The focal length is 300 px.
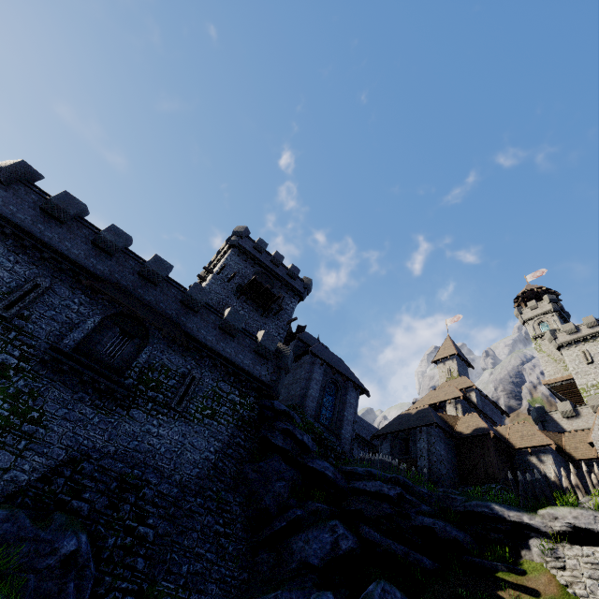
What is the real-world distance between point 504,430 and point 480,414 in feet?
13.5

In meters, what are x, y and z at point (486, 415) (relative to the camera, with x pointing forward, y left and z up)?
(32.88, -20.50, -12.69)

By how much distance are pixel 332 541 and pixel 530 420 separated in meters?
87.4

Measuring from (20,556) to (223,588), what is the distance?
8439 millimetres

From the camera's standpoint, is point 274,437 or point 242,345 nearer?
point 274,437

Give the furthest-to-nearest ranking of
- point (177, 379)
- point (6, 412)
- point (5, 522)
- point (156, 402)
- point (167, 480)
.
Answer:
point (177, 379) > point (156, 402) > point (167, 480) > point (6, 412) > point (5, 522)

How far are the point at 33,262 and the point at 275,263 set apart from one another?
2274 centimetres

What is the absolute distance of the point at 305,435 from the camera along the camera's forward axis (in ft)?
62.7

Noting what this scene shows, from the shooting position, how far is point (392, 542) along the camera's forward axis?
1531 centimetres

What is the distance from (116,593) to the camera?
11.5 meters

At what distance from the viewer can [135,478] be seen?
14.0 meters

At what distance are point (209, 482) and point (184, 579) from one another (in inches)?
150

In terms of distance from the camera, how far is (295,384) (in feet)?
78.3

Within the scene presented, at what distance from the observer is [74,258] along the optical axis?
16750 mm

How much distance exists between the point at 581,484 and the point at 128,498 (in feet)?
78.4

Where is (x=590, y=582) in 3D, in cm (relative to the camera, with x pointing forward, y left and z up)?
(1255, -1218, -1187)

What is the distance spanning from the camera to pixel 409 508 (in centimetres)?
1639

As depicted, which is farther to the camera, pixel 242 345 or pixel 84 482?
pixel 242 345

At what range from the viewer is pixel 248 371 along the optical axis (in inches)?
797

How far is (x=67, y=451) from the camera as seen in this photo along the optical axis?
13.2m

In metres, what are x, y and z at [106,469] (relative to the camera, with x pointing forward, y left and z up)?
(13.55, 8.75, -7.69)

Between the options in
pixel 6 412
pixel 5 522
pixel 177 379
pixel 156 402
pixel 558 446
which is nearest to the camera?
pixel 5 522
